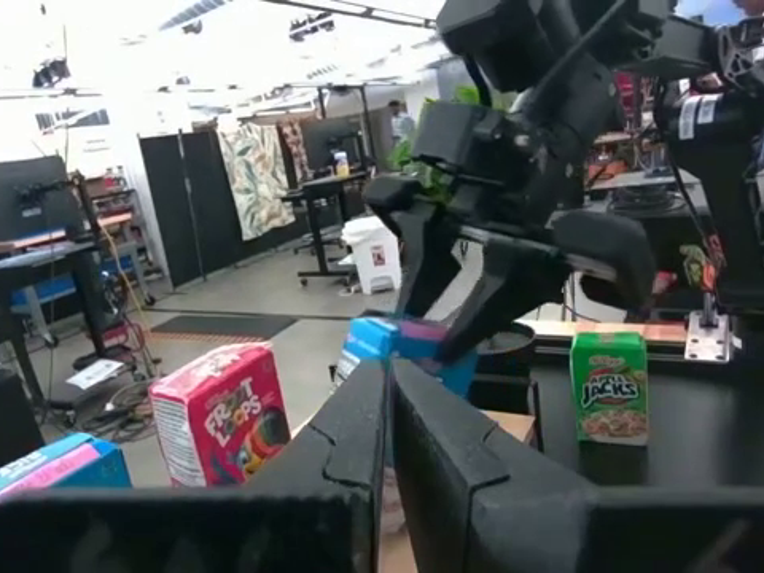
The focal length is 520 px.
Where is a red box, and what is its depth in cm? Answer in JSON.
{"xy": [218, 405], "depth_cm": 30.4}
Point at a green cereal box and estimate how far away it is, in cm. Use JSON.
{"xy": [608, 352], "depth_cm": 56.7}
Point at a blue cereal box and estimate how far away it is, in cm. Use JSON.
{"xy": [81, 462], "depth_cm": 23.5}
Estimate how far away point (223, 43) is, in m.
5.535
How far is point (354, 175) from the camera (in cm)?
452.1
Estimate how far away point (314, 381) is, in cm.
284.8
